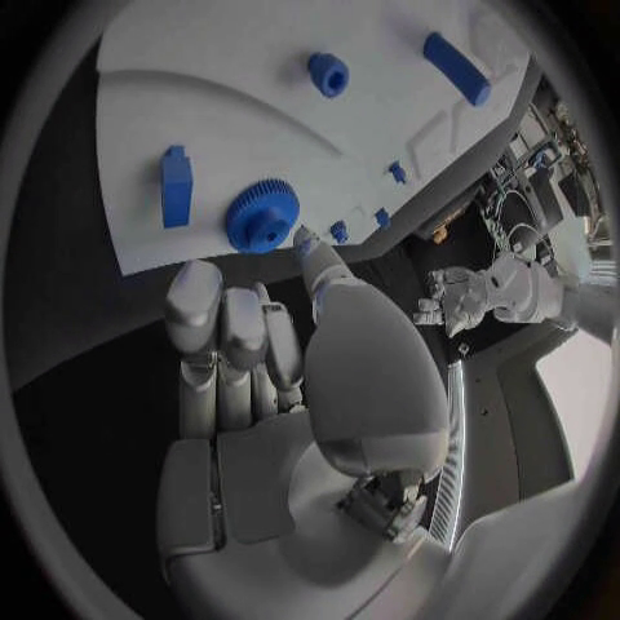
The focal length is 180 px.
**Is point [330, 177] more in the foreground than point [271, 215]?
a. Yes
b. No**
b

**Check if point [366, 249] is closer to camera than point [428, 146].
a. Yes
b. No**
b

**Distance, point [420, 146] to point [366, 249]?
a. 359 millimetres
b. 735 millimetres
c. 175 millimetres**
a

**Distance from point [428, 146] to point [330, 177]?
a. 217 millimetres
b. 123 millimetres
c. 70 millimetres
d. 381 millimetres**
b

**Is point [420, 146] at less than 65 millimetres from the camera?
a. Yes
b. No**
b

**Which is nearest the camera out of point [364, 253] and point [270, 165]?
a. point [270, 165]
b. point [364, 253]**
a

